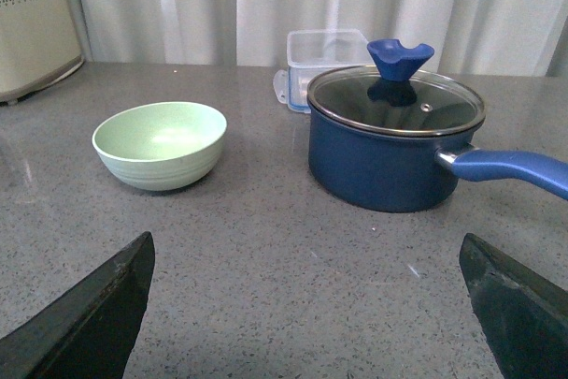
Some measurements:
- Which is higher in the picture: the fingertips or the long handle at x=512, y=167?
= the long handle at x=512, y=167
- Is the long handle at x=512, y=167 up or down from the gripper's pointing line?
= down
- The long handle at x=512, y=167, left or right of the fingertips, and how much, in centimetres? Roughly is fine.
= right 16
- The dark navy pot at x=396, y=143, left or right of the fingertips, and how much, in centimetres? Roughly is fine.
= right 9
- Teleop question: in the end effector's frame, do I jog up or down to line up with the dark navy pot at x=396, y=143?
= down
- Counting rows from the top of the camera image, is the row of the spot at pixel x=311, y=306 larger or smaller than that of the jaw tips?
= larger
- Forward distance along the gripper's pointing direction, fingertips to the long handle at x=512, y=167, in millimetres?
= 142
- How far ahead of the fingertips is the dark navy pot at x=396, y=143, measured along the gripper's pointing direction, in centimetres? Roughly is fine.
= 19
